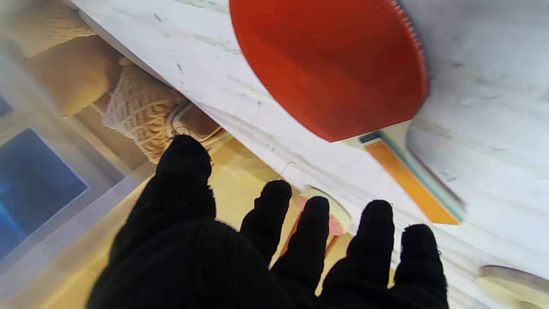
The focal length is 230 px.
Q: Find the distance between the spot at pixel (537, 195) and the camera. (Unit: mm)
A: It's about 141 millimeters away.
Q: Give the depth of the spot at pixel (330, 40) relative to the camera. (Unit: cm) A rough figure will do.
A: Depth: 15 centimeters.
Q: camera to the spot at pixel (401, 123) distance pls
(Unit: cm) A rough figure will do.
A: That's 17 centimeters.
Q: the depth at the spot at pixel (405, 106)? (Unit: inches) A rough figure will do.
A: Roughly 6 inches from the viewpoint.
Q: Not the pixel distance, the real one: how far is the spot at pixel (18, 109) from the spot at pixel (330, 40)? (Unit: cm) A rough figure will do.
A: About 74 centimeters apart.
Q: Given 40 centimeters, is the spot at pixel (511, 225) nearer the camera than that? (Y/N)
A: Y
